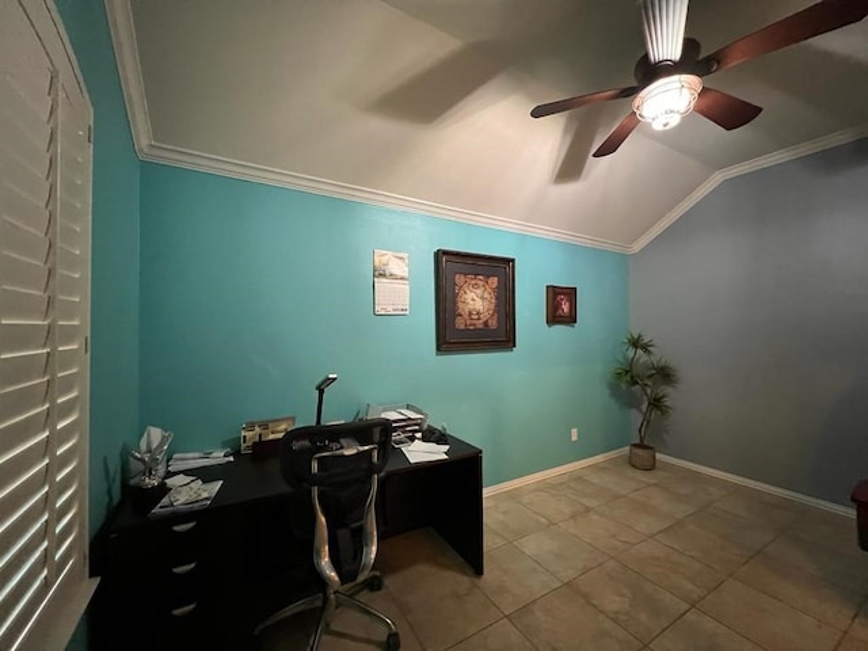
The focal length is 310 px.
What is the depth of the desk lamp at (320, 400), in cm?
153.6
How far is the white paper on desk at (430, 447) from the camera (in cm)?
176.4
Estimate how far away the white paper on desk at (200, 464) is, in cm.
152.7
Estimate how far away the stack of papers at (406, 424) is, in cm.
194.5
